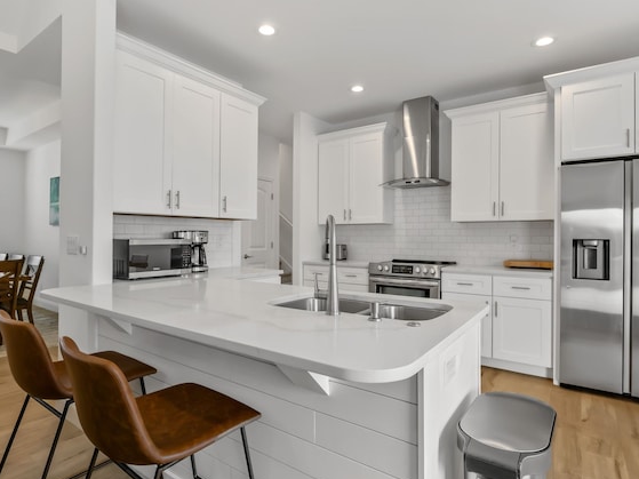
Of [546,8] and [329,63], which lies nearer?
[546,8]

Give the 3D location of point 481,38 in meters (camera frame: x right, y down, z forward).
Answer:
(1.27, -1.58, 3.06)

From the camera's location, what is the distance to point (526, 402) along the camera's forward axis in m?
1.46

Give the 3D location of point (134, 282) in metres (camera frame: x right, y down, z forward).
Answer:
(-1.20, 0.28, 2.49)

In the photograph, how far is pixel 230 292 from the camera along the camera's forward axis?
212 centimetres

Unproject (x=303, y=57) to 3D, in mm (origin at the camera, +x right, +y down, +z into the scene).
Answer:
(-142, -1592, 3384)

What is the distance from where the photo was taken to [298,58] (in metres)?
3.40

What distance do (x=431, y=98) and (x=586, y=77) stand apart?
149cm

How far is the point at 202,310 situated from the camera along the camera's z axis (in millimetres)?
1567

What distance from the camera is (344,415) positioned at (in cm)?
124

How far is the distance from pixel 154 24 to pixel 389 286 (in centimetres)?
314

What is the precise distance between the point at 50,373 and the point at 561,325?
3489 millimetres

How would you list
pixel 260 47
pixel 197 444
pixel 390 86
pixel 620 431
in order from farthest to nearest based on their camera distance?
pixel 390 86 > pixel 260 47 > pixel 620 431 > pixel 197 444

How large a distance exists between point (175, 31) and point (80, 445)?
2891 mm

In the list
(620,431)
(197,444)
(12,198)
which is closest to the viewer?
(197,444)

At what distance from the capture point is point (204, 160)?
3218 millimetres

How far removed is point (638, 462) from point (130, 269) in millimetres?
3263

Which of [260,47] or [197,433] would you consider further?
[260,47]

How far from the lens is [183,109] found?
119 inches

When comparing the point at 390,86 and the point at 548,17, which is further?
the point at 390,86

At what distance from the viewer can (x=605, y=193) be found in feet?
9.90

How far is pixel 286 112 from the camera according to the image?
4.85 meters

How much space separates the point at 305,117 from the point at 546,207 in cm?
289
